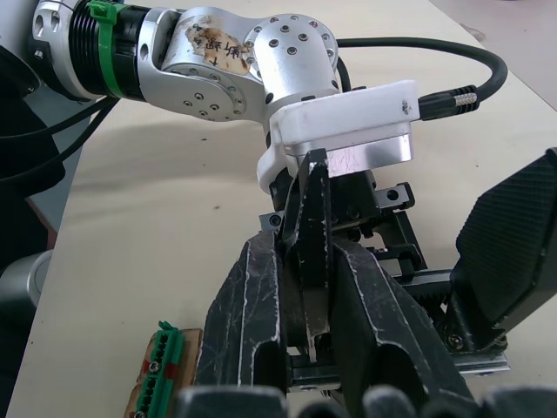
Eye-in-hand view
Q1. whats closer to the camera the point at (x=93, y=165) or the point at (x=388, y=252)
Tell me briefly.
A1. The point at (x=388, y=252), I think.

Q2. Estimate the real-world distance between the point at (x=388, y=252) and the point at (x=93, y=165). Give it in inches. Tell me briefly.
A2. It comes to 9.0 inches.

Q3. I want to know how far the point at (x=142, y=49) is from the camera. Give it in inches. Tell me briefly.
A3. The camera is 7.5 inches from the point at (x=142, y=49).

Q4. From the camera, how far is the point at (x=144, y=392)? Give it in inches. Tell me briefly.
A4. Depth: 5.7 inches.

